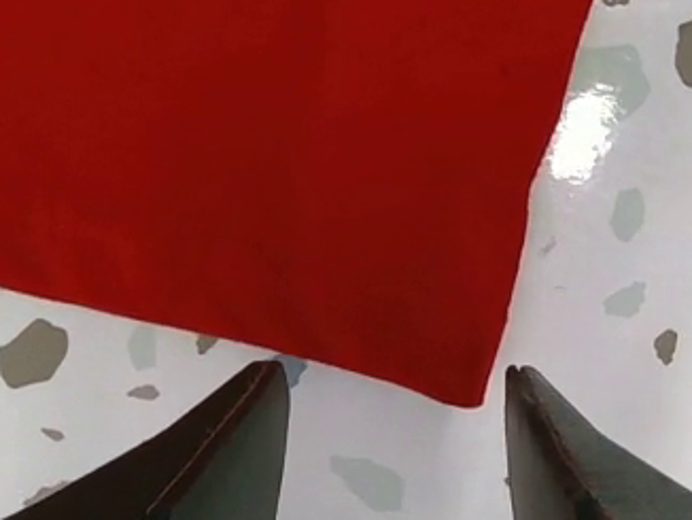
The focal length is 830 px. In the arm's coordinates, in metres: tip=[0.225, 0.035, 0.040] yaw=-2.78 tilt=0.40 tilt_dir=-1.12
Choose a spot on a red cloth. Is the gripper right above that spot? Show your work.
Red cloth: pixel (168, 24)
Where the gripper would land: (406, 291)
Offset right in the picture ≈ -0.044 m
Offset up in the picture ≈ 0.055 m
Picture right, in the arm's axes = (cos(yaw), sin(yaw)) = (cos(-2.78), sin(-2.78)) = (-0.935, -0.354)
Picture up, in the arm's axes = (-sin(yaw), cos(yaw)) = (0.354, -0.935)
Move = offset right × picture right + offset up × picture up = -0.044 × (-0.935, -0.354) + 0.055 × (0.354, -0.935) = (0.061, -0.036) m
Goal = tip + move = (0.225, 0.035) + (0.061, -0.036) = (0.286, -0.001) m
Length of the move = √(0.061² + (-0.036)²) = 0.071 m
Lined up (within 0.02 m)? 0.071 ≥ 0.02, so no
